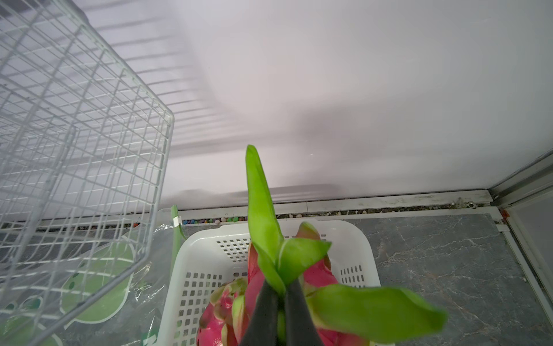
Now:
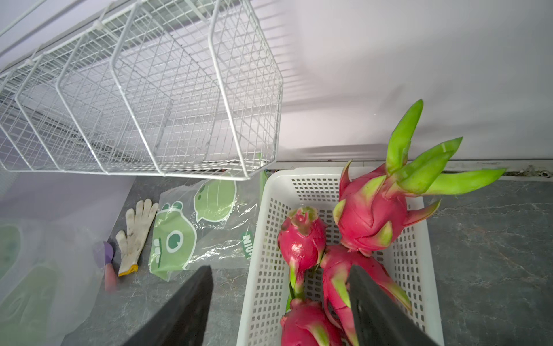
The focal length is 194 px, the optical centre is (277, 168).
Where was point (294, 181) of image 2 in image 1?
[220, 243]
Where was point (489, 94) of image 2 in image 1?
[425, 133]
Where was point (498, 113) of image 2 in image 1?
[433, 151]
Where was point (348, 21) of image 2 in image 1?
[254, 38]
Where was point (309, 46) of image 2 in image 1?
[209, 71]
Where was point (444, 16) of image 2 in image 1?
[375, 41]
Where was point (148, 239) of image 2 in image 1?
out of view
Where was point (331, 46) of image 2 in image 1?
[240, 73]
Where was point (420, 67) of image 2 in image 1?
[354, 103]
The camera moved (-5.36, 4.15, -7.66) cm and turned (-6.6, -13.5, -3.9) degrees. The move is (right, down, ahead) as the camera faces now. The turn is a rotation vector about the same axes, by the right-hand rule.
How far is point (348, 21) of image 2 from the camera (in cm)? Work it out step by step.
Same point in image 1: (254, 38)
Lens distortion: small, but non-square pixels can throw off triangulation
Depth by eye: about 21.0 cm
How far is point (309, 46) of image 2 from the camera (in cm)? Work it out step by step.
Same point in image 1: (209, 71)
Lens distortion: small, but non-square pixels can throw off triangulation
Depth by eye: about 24.4 cm
